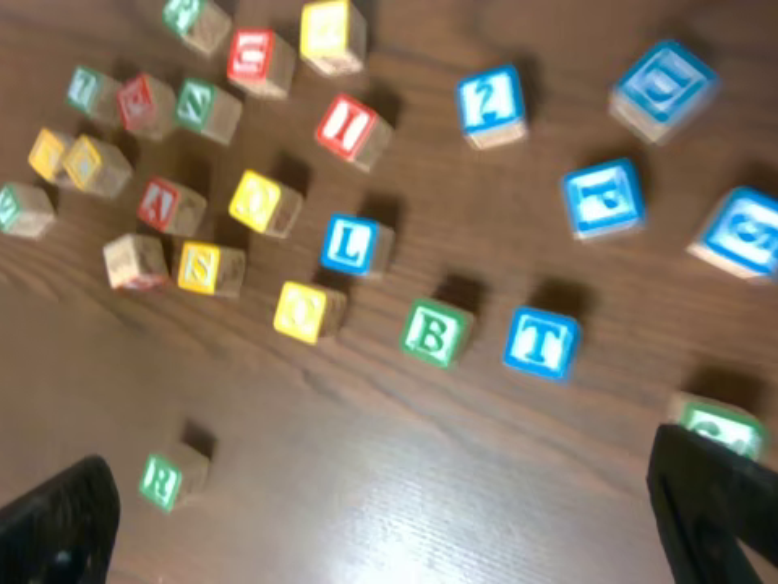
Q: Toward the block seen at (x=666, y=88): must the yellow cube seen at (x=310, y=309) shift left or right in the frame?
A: Right
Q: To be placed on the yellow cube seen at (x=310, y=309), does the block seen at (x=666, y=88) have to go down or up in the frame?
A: Down
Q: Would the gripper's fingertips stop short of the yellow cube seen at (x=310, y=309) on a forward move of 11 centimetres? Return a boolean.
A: True
